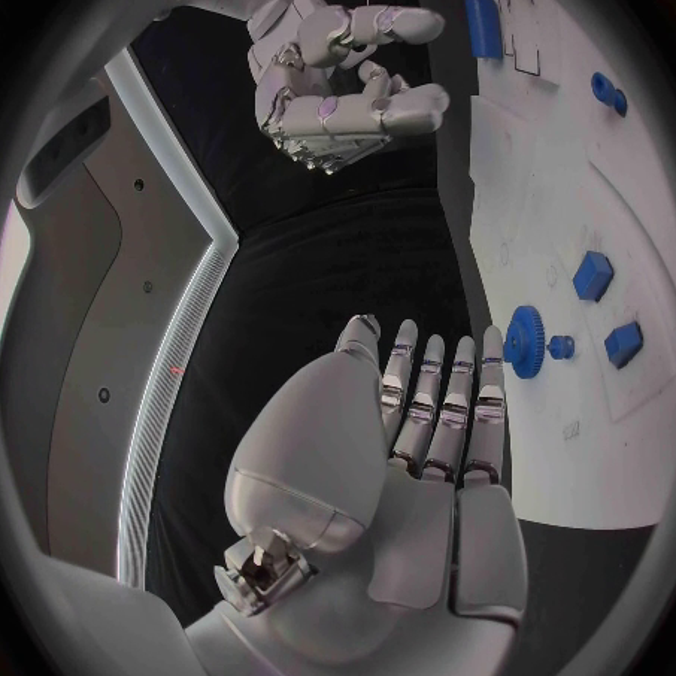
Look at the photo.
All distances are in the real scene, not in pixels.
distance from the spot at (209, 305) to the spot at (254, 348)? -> 0.77 m
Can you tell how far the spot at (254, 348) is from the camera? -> 1.04 m
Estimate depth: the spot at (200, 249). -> 1.40 m
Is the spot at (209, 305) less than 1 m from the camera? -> no
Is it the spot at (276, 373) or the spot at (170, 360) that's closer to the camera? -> the spot at (276, 373)
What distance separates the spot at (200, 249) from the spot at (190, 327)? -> 0.51 m
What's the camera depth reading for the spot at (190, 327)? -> 1.33 m
